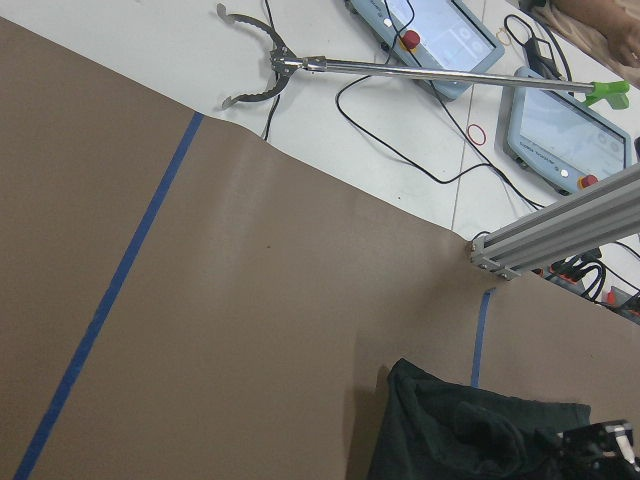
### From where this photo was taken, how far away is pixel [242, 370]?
43.7 cm.

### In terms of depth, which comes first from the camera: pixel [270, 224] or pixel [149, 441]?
Pixel [149, 441].

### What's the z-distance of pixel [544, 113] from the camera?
89.0 cm.

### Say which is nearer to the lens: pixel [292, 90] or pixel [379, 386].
Pixel [379, 386].

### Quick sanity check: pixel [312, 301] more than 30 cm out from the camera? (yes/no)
Yes.

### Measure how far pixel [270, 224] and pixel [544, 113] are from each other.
66.3 cm.

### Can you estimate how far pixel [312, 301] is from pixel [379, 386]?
11.3 cm.

